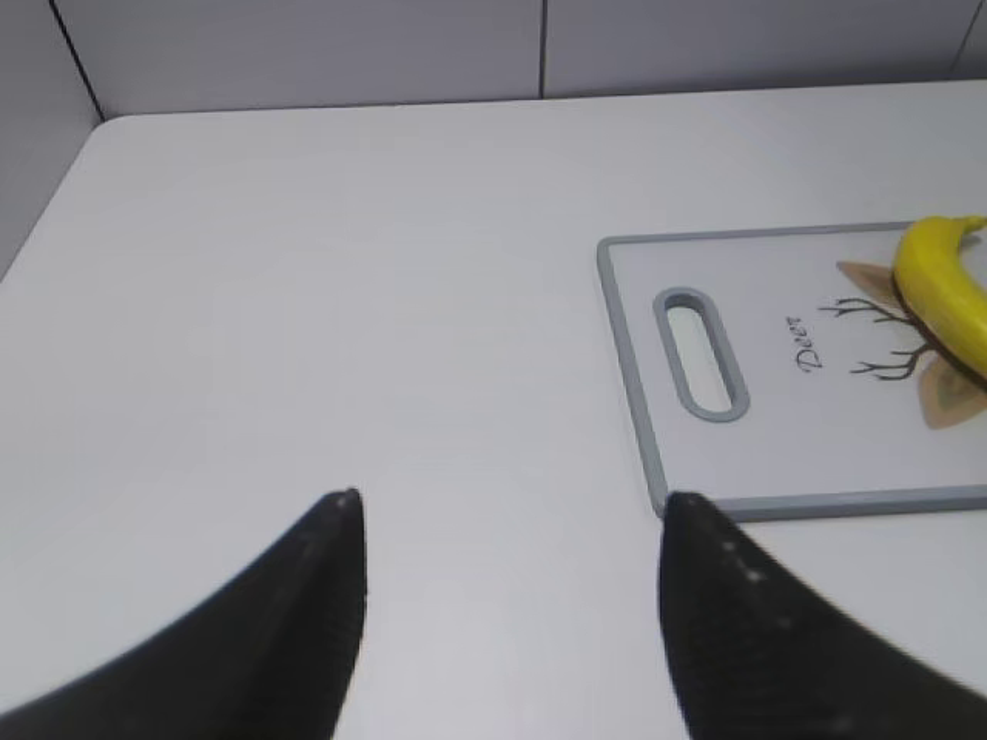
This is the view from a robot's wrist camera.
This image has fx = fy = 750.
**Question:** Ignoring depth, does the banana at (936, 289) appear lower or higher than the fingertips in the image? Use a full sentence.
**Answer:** The banana at (936, 289) is higher in the image.

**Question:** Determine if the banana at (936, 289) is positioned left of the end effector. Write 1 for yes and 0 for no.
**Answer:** 0

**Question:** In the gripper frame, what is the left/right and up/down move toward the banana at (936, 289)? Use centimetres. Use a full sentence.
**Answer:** The sideways and vertical offset from the gripper's axis to the banana at (936, 289) is 25.5 centimeters to the right and 5.4 centimeters down.

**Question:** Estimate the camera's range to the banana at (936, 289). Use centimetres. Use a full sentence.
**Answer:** The estimated depth of the banana at (936, 289) from the camera is 45.2 centimeters.

